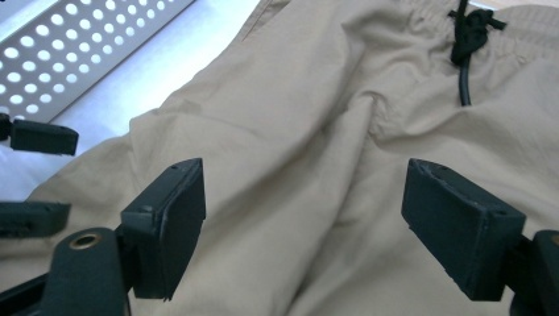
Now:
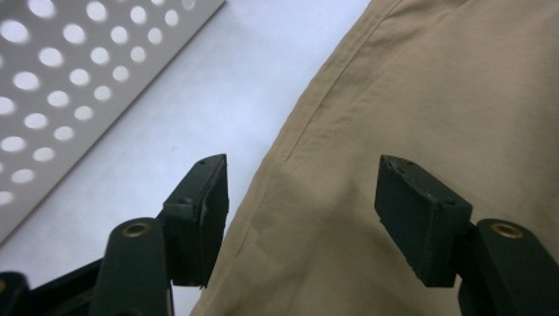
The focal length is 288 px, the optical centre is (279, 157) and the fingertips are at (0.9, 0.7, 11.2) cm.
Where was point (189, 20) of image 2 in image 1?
[172, 7]
